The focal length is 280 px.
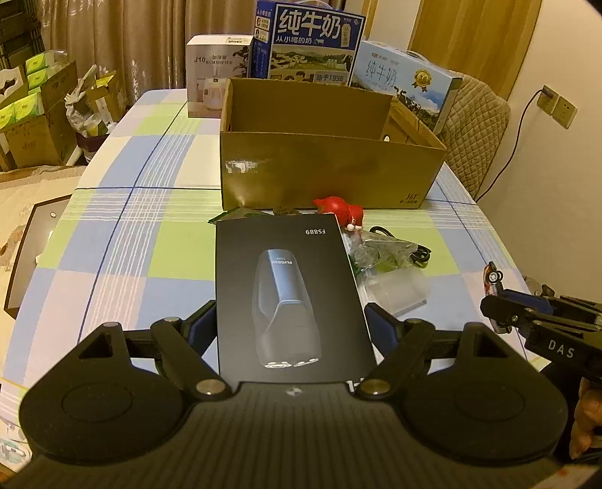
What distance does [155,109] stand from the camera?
59.1 centimetres

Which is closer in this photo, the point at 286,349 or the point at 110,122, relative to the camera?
the point at 286,349

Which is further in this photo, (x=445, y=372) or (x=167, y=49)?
(x=167, y=49)

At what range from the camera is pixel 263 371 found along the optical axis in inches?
4.83

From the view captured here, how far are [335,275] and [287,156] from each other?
0.750 ft

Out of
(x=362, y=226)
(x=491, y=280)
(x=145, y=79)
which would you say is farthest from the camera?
(x=145, y=79)

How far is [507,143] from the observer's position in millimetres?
834

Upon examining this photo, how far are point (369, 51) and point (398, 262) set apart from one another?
2.006ft

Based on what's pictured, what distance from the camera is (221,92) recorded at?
53.5 centimetres

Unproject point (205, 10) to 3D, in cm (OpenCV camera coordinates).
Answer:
(-48.2, -121.8, 105.4)

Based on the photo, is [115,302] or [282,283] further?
[115,302]

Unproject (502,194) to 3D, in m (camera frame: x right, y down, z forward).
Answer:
(0.825, -0.187, 0.902)

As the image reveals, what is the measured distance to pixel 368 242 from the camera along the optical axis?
0.325 metres

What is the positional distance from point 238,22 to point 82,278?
1493mm

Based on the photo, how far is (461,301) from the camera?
0.351 meters

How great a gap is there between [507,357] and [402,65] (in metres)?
0.744

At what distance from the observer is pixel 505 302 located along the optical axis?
0.174m

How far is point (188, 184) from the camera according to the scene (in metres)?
0.429

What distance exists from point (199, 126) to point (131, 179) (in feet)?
0.683

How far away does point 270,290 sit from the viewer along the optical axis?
0.145m

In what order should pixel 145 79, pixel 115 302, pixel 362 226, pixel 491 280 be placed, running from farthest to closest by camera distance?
pixel 145 79, pixel 362 226, pixel 115 302, pixel 491 280

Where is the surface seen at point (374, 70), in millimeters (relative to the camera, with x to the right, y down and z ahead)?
(212, -463, 644)

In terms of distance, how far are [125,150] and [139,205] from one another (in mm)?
180
